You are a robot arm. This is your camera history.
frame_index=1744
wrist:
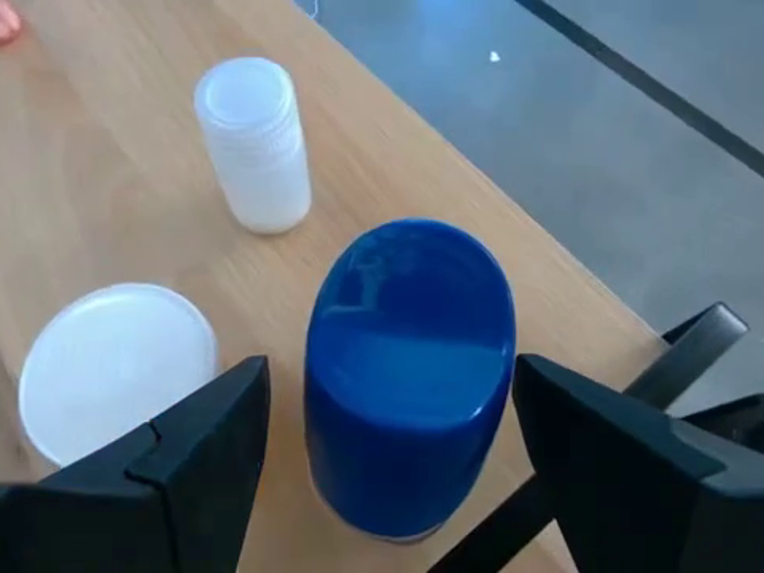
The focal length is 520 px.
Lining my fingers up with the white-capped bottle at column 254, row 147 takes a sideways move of 4.2 centimetres left.
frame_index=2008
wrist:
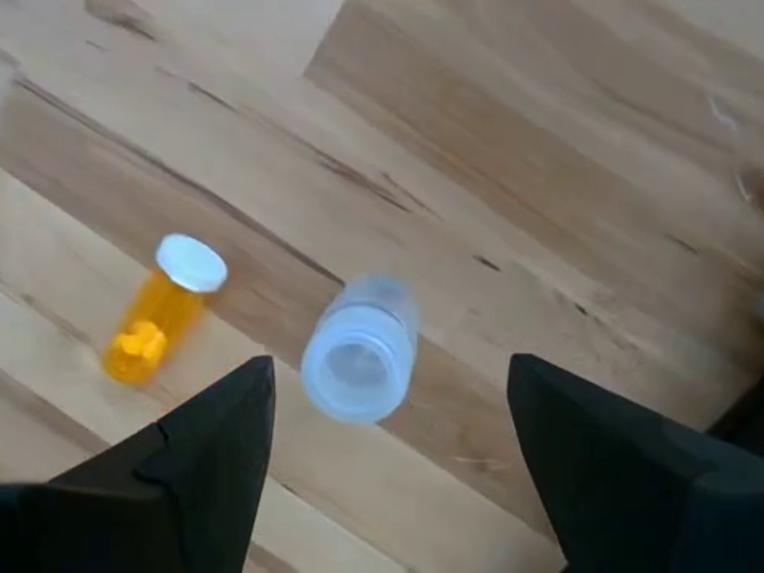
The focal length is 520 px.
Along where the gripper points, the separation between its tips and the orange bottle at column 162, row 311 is 10.1 centimetres.
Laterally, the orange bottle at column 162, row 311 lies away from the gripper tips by 8.9 centimetres left.
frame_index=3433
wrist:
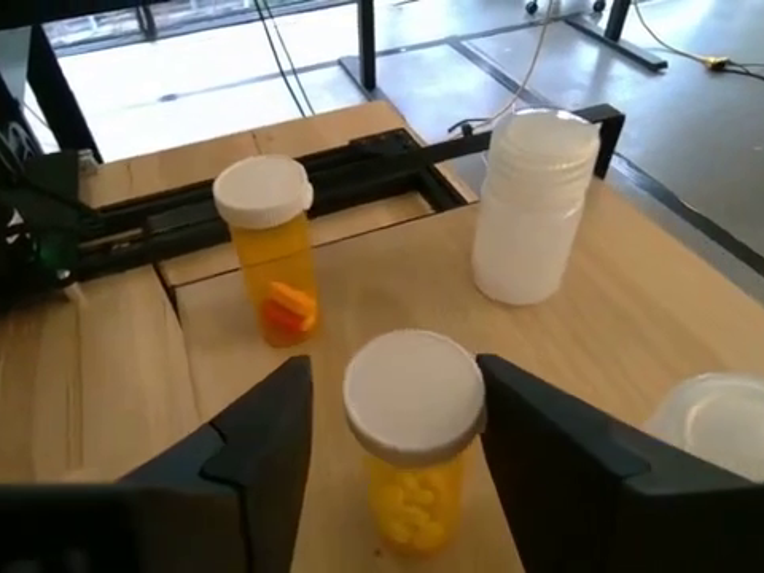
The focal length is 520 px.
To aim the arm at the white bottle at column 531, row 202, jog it 4.5 centimetres right and 2.4 centimetres up.
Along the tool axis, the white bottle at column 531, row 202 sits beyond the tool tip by 6.3 centimetres.
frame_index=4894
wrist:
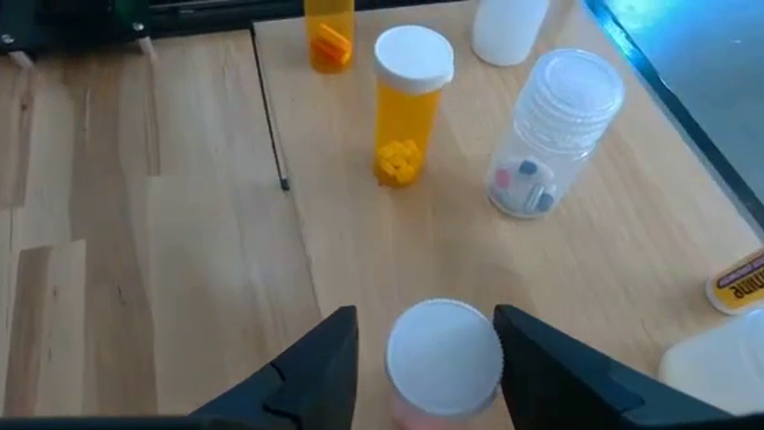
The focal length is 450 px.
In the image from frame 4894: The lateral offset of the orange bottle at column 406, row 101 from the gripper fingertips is 0.5 centimetres left.
